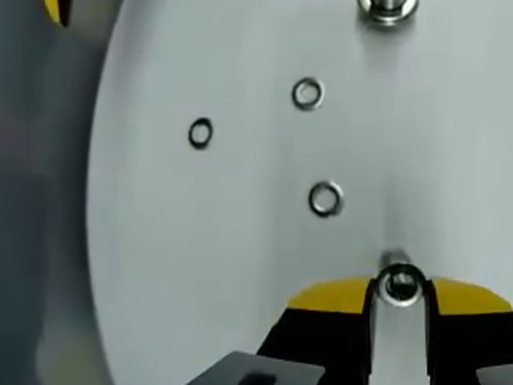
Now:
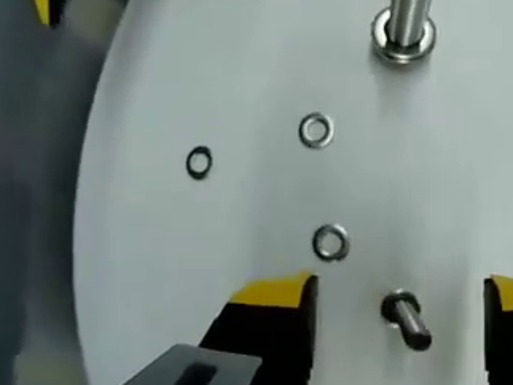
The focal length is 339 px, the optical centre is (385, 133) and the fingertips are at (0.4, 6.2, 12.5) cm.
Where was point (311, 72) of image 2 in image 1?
[302, 39]
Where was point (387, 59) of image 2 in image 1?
[373, 22]
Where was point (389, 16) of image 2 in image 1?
out of view
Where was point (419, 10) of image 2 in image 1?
out of view
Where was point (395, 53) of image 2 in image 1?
[381, 16]
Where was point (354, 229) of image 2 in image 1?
[346, 186]
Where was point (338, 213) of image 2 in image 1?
[332, 170]
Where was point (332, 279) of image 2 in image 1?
[328, 236]
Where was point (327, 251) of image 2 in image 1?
[322, 207]
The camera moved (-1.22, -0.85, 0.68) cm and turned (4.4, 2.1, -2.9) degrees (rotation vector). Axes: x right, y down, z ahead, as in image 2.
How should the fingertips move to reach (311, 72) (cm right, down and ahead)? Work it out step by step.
In image 1: (302, 39)
Lens distortion: too large to triangulate
Estimated depth: about 18.8 cm
Right of the camera: about -4.2 cm
Down from the camera: about -3.5 cm
Offset = (right, down, depth) - fingertips = (-4.2, -3.5, 18.8) - (0.4, 6.2, 12.5) = (-4.6, -9.7, 6.3) cm
Is that point where the fingertips would close? no
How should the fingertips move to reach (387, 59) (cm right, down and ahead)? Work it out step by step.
In image 1: (373, 22)
Lens distortion: small
With the camera's turn undone = (373, 22) rotated by (-4.4, -2.1, 2.9) degrees = (366, 49)
Disparity in x = 366 - 387 = -21 px
Pixels from centre = 366 - 385 = -19 px
Depth = (focal length * move right - pixels from centre * move ahead) / disparity = (339 * (-1.22) - (-19) * 0.68) / (-21) = (-413.58 - (-12.92)) / (-21) = -400.66 / (-21) = 19.1 cm
Right of the camera = (x - centre x) * depth / focal length = (387 - 385) * 19.1 / 339 = 0.1 cm
Down from the camera = (y - centre y) * depth / focal length = (59 - 133) * 19.1 / 339 = -4.2 cm
Offset = (right, down, depth) - fingertips = (0.1, -4.2, 19.1) - (0.4, 6.2, 12.5) = (-0.3, -10.4, 6.6) cm
Is that point where the fingertips would close? no
